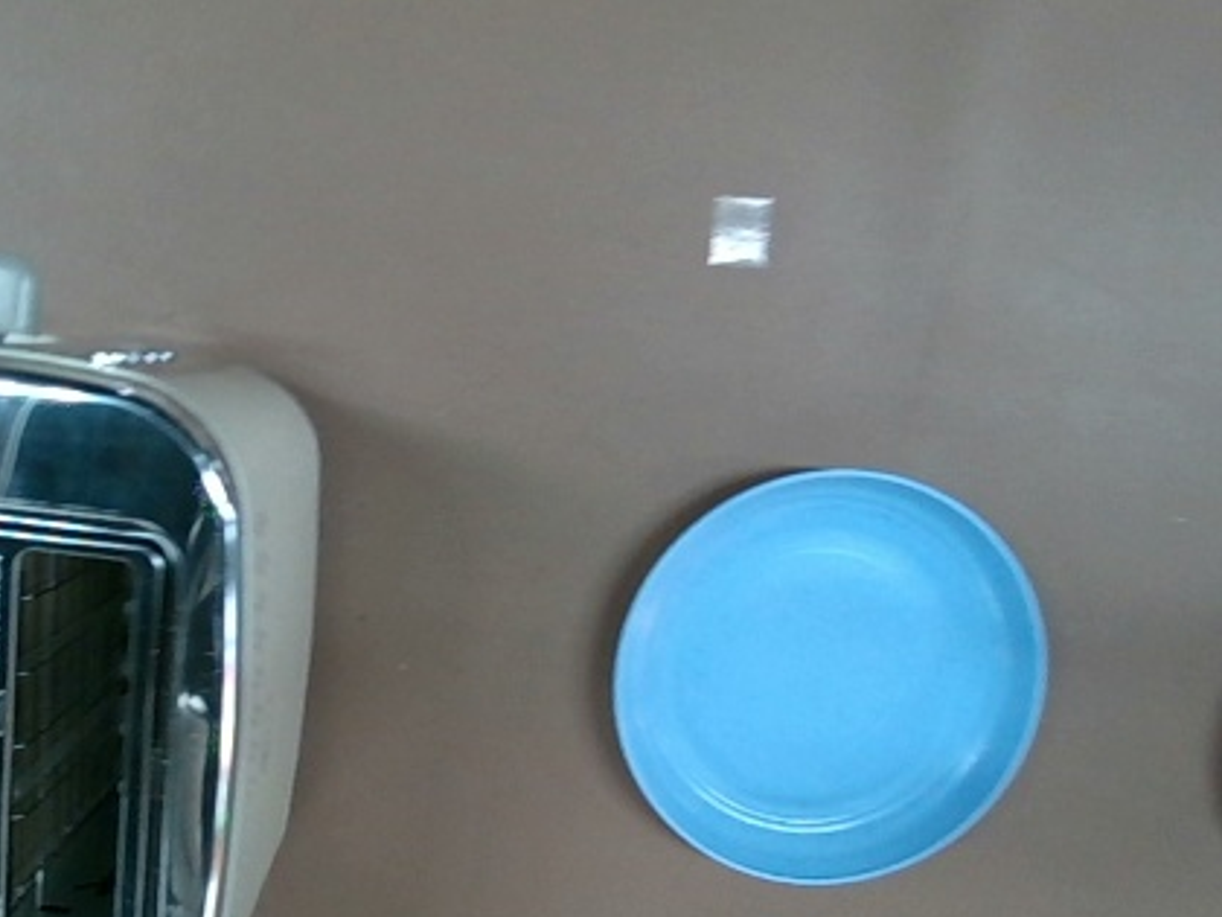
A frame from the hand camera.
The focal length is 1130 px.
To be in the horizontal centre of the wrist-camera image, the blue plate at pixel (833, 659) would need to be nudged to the left.
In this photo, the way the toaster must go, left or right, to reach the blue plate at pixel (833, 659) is right.
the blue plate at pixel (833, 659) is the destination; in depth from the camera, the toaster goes farther
